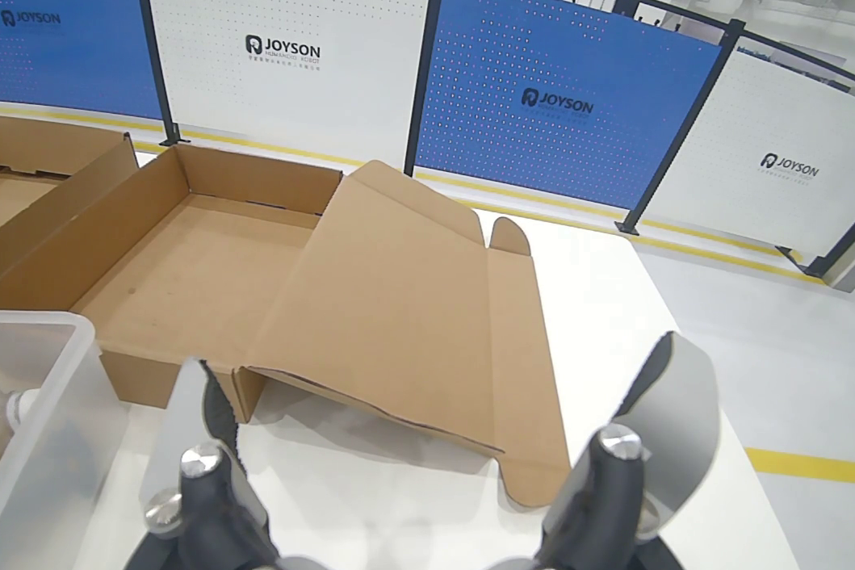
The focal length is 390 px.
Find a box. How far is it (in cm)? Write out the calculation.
Position in the image: (381, 303)
Endpoints: (56, 229), (550, 359)
Apparent size = sqrt((550 - 56)^2 + (359 - 229)^2) = 511 px
True size: about 47.8 cm
Distance = focal length * true size / apparent size = 390 * 47.8 / 511 = 36.5 cm
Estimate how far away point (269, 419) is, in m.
0.304
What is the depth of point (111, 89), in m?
2.191
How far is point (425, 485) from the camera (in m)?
0.287
